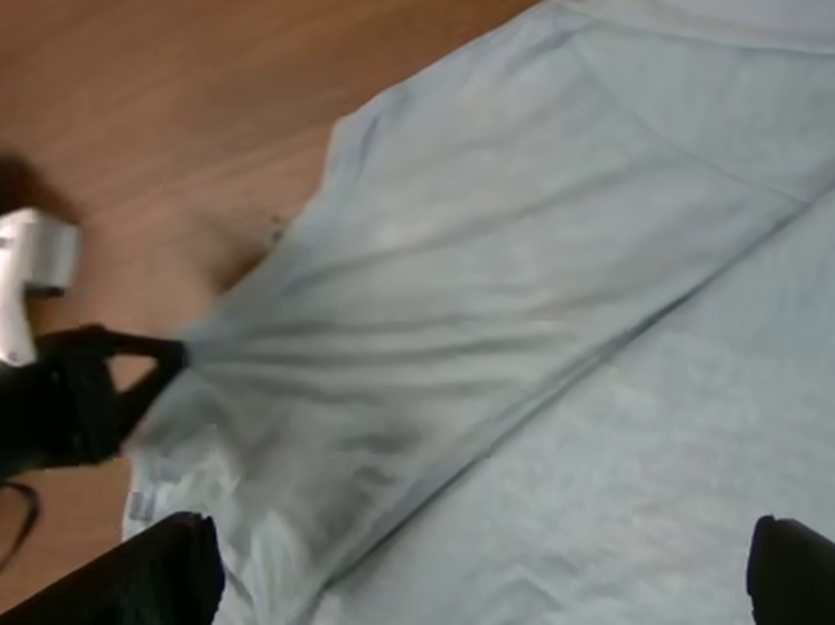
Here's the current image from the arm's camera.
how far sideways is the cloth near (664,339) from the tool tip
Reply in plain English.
For the cloth near (664,339): 8.5 cm right.

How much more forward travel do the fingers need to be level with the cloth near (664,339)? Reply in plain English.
Roughly 22.2 cm ahead of the tips.

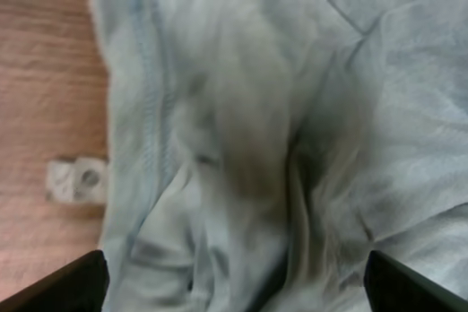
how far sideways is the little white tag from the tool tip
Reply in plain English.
For the little white tag: 5.9 cm left.

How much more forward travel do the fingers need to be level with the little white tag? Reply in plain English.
Roughly 2.2 cm ahead of the tips.

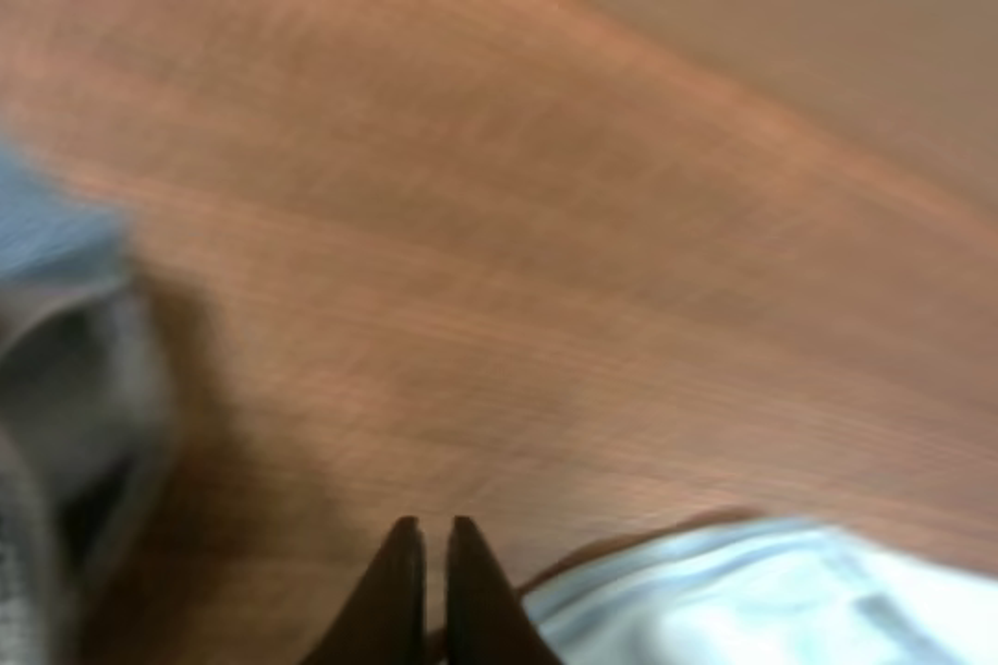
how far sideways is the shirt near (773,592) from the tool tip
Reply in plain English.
For the shirt near (773,592): 9.5 cm right.

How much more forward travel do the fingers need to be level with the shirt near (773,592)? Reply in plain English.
Roughly 4.9 cm ahead of the tips.

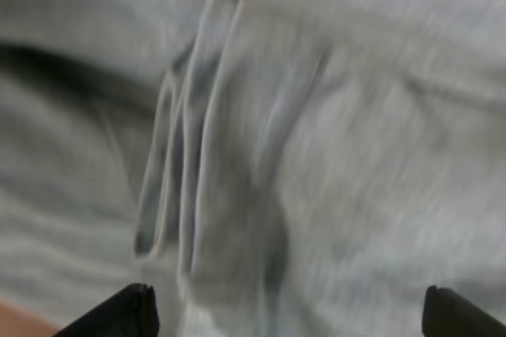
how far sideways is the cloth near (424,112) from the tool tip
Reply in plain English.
For the cloth near (424,112): 3.9 cm right.

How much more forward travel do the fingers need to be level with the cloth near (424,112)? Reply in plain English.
Roughly 4.3 cm ahead of the tips.

